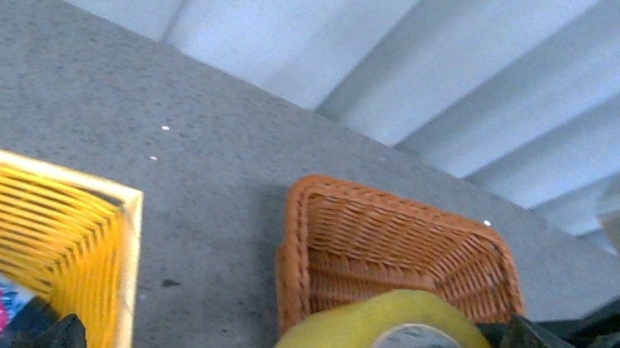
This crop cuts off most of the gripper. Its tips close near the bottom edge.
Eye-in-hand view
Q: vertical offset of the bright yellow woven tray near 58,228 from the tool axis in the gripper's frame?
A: down by 6.9 centimeters
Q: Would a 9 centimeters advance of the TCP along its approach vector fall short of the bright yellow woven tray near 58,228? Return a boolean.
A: true
